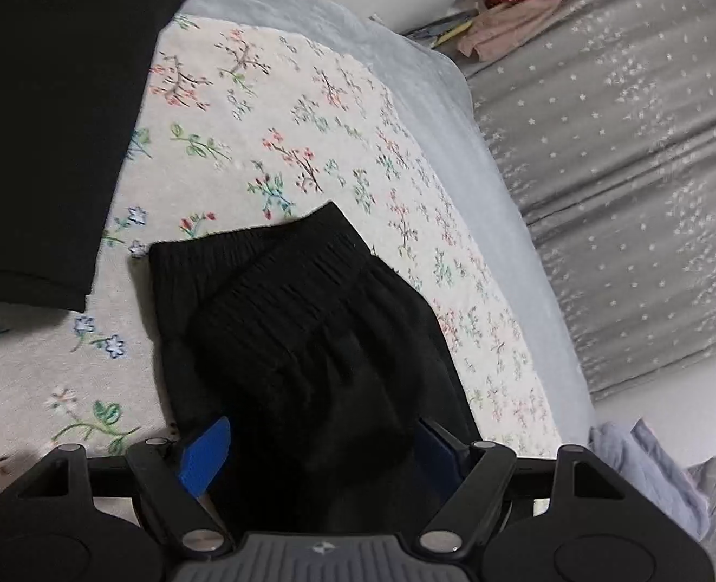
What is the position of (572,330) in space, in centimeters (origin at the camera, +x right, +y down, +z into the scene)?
(135.0, 21.3, 226.6)

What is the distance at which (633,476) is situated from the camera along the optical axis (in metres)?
0.898

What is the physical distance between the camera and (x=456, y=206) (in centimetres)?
60.6

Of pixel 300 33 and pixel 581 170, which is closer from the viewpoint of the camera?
pixel 300 33

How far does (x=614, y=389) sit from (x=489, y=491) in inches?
109.64

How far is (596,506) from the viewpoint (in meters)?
0.061

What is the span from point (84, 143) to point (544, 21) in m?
2.473

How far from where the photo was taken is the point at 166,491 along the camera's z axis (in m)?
0.068

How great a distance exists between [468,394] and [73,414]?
343 millimetres

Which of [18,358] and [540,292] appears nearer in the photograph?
[18,358]

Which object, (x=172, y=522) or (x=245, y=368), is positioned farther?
(x=245, y=368)

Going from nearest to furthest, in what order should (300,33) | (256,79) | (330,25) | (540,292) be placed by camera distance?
(256,79)
(300,33)
(330,25)
(540,292)

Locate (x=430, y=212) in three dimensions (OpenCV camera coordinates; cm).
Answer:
(8.8, -9.6, 47.5)

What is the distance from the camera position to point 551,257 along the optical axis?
2.203 m

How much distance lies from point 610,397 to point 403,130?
8.189 ft

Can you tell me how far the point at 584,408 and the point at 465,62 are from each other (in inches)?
75.88

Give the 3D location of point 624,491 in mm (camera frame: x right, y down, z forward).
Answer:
(59, 41, 65)

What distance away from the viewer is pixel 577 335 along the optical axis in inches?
89.01

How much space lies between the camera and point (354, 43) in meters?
0.582

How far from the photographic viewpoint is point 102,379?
0.431 feet

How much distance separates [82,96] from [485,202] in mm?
806

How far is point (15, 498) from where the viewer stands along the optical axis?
1.98 inches

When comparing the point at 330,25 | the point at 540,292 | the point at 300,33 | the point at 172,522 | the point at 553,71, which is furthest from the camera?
the point at 553,71
